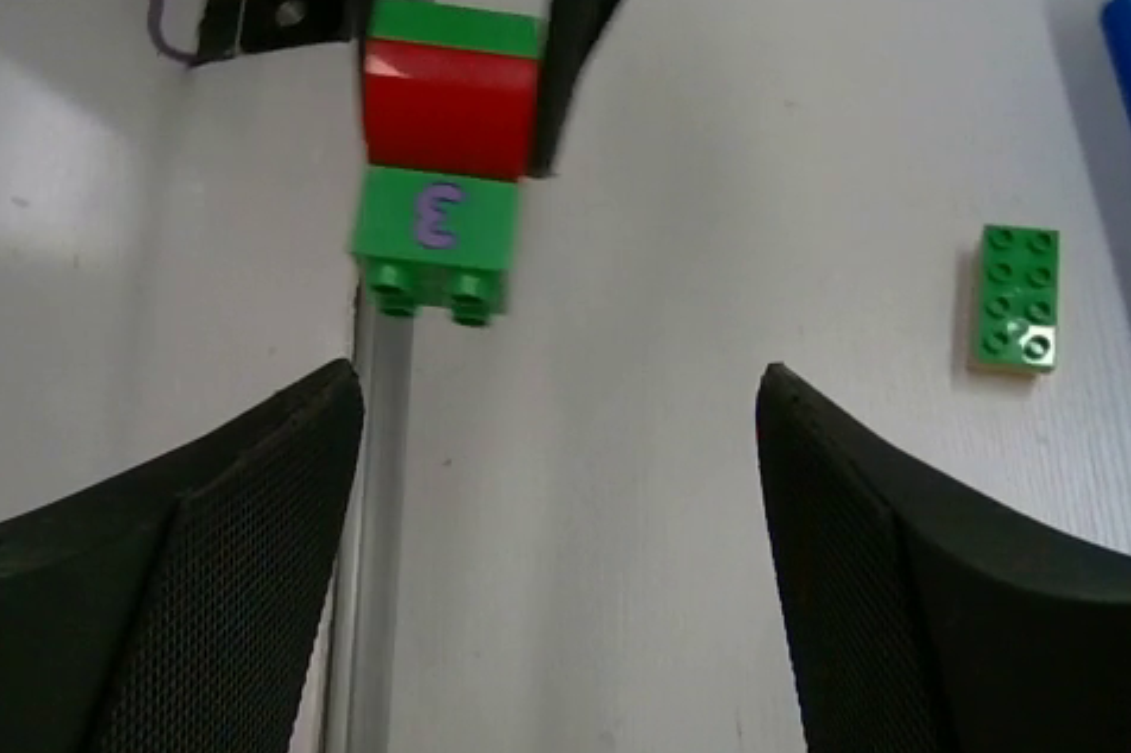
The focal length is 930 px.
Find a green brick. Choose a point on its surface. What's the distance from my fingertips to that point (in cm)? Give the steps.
Where the fingertips would meet: pixel (555, 386), depth: about 14.9 cm
Green brick: pixel (1018, 257), depth: about 40.8 cm
Forward = object depth - fingertip depth = 40.8 - 14.9 = 25.9 cm
Right of the fingertips: about 19.3 cm
Down from the fingertips: about -2.8 cm
Distance = sqrt(forward^2 + right^2 + down^2) = sqrt(25.9^2 + 19.3^2 + (-2.8)^2) = 32.4 cm
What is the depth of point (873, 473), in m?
0.10
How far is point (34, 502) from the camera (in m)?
0.49
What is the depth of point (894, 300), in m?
0.44
